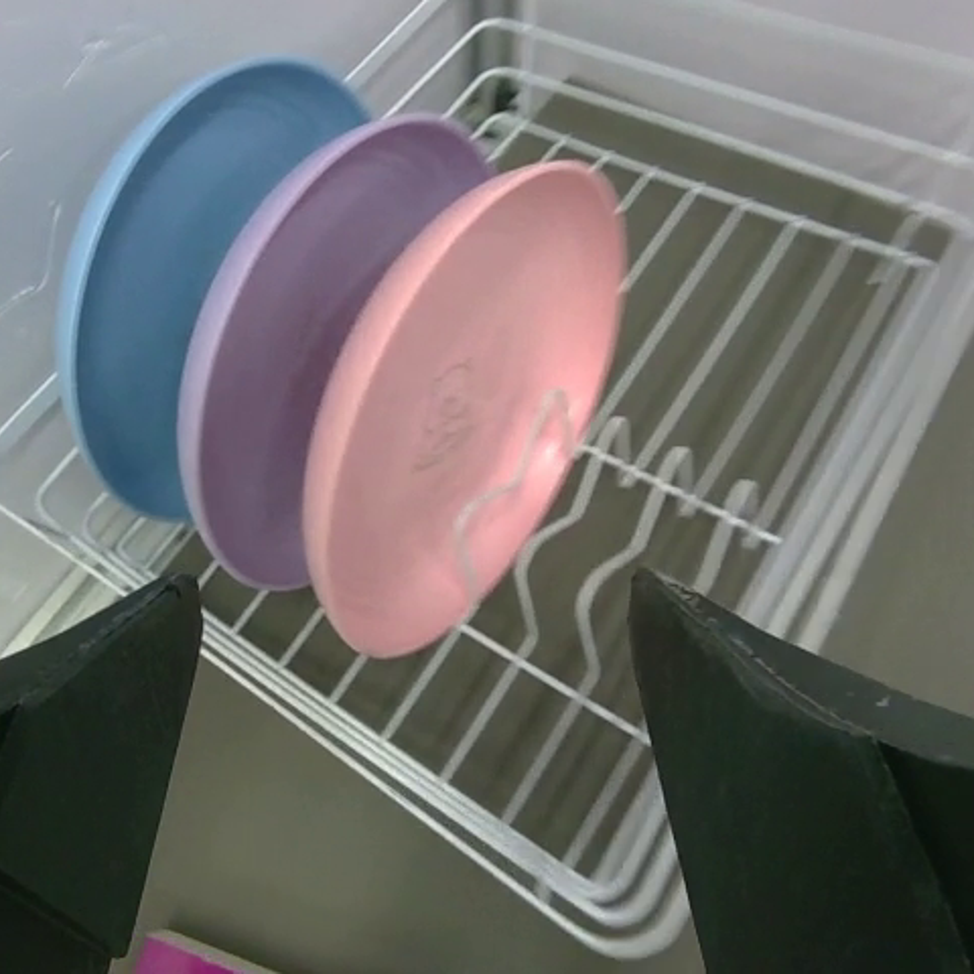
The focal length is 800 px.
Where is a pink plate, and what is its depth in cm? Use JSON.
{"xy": [492, 315], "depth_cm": 30.6}
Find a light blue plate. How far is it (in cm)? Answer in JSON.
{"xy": [195, 171], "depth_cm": 30.5}
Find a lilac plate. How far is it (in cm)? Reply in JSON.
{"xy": [299, 274], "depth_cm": 29.1}
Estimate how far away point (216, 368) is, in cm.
24.7
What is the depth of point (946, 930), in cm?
6.3
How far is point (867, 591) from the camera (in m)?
0.37
